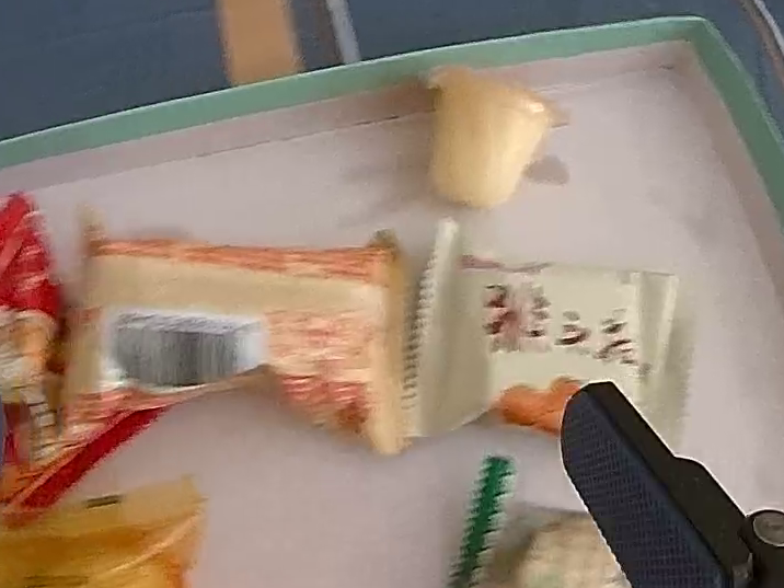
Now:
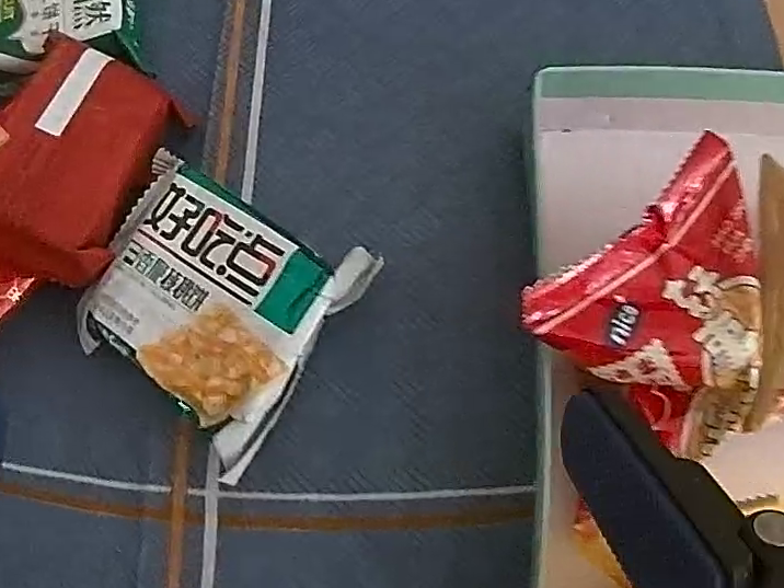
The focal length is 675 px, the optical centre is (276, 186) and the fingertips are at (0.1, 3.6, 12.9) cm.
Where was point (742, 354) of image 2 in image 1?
[10, 376]
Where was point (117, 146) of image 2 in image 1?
out of view
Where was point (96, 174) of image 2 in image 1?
out of view
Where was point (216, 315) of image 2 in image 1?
out of view
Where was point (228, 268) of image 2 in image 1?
out of view
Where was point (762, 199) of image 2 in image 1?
[78, 238]
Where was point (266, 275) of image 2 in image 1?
out of view
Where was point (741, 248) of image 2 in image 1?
[24, 286]
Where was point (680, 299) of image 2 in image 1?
out of view
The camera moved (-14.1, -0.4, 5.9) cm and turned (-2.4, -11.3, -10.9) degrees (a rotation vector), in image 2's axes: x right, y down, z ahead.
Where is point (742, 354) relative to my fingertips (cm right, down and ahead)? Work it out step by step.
Same point in image 1: (10, 376)
Lens distortion: too large to triangulate
Depth ≈ 11.5 cm
Right of the camera ≈ 9.9 cm
Down from the camera ≈ 3.6 cm
From the fingertips = (right, down, depth) - fingertips = (9.9, 3.6, 11.5) - (0.1, 3.6, 12.9) = (9.8, 0.0, -1.4) cm
Between the fingers? no
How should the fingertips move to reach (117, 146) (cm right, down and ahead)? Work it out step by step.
Same point in image 1: out of view, so can't triangulate
Depth ≈ 18.5 cm
Right of the camera = (x - centre x) * depth / focal length = (117 - 276) * 18.5 / 675 = -4.4 cm
Down from the camera = (y - centre y) * depth / focal length = (146 - 186) * 18.5 / 675 = -1.1 cm
From the fingertips = (right, down, depth) - fingertips = (-4.4, -1.1, 18.5) - (0.1, 3.6, 12.9) = (-4.5, -4.7, 5.6) cm
Between the fingers? no
